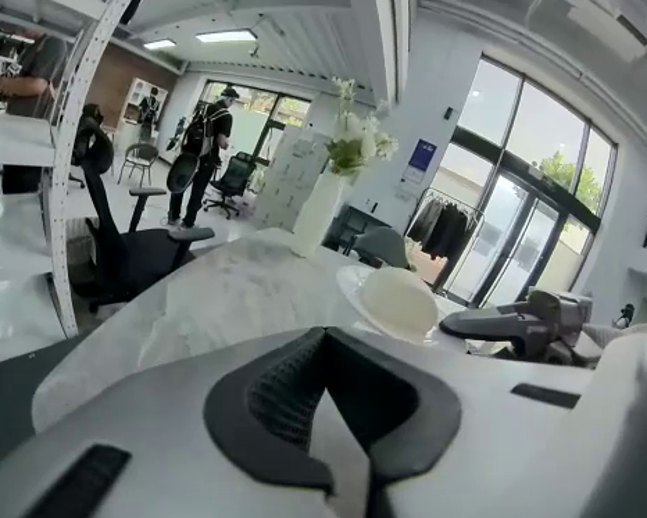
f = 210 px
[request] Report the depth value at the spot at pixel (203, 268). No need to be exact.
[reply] 1 ft
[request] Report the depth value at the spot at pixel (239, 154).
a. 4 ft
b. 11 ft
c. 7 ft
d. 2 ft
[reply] b. 11 ft
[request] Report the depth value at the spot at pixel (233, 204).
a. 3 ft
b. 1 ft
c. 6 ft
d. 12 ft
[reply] d. 12 ft
